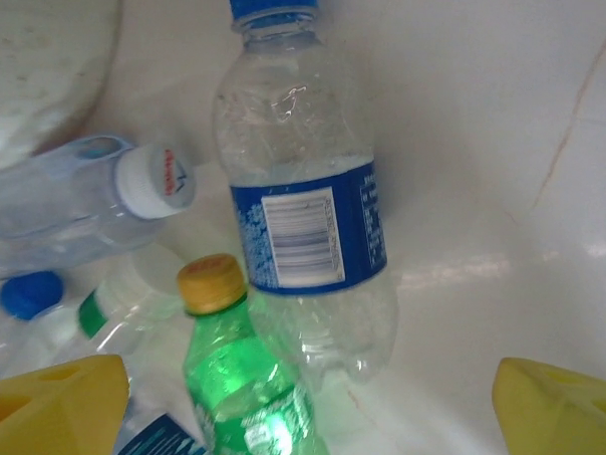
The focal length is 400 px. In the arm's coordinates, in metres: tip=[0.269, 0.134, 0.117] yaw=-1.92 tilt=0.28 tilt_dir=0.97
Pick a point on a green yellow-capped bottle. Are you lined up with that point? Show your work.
Green yellow-capped bottle: at (247, 396)
Spot straight below the gripper: (349, 278)
Offset right in the picture ≈ -0.043 m
Offset up in the picture ≈ -0.068 m
Picture right, in the arm's axes = (cos(yaw), sin(yaw)) = (cos(-1.92), sin(-1.92)) = (-0.342, -0.940)
Picture up, in the arm's axes = (-sin(yaw), cos(yaw)) = (0.940, -0.342)
Move = offset right × picture right + offset up × picture up = -0.043 × (-0.342, -0.940) + (-0.068) × (0.940, -0.342) = (-0.049, 0.064) m
New position = tip + move = (0.269, 0.134) + (-0.049, 0.064) = (0.220, 0.198) m
Distance to move = √((-0.049)² + 0.064²) = 0.081 m
Lined up (within 0.02 m)? 0.081 ≥ 0.02, so no
